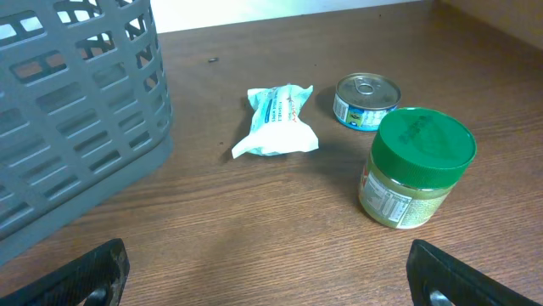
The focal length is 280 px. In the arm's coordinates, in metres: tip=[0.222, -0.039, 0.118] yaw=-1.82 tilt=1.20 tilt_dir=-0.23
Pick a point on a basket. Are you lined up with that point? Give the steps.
Basket: pixel (86, 107)
Where the gripper would land if it went straight down: below the picture
Gap right in the picture ≈ -0.139 m
Gap up in the picture ≈ 0.123 m
Picture right, in the arm's axes = (cos(yaw), sin(yaw)) = (cos(-1.82), sin(-1.82)) = (-0.247, -0.969)
Picture up, in the arm's axes = (-sin(yaw), cos(yaw)) = (0.969, -0.247)
Move = gap right × picture right + gap up × picture up = -0.139 × (-0.247, -0.969) + 0.123 × (0.969, -0.247) = (0.154, 0.104) m
Target = tip + move = (0.222, -0.039) + (0.154, 0.104) = (0.376, 0.065) m
Distance to move = √(0.154² + 0.104²) = 0.186 m
Lined up (within 0.02 m)? 0.186 ≥ 0.02, so no
